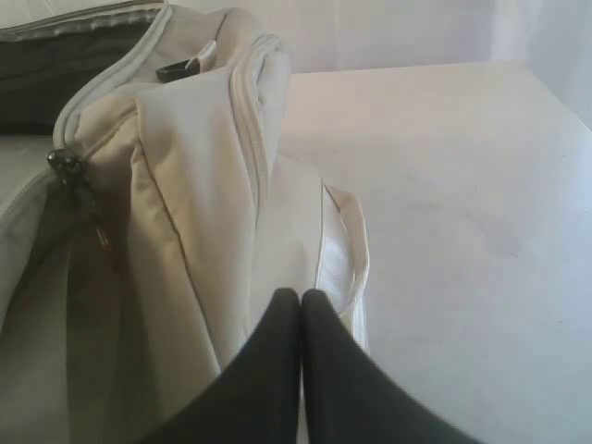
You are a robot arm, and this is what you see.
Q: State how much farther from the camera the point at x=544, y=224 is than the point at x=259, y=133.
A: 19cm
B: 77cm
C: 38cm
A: A
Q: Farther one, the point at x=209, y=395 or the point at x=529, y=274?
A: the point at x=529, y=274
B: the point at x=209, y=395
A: A
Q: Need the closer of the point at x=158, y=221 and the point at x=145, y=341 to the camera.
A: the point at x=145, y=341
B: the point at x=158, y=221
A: B
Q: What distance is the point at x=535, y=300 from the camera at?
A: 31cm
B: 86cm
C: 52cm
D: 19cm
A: A
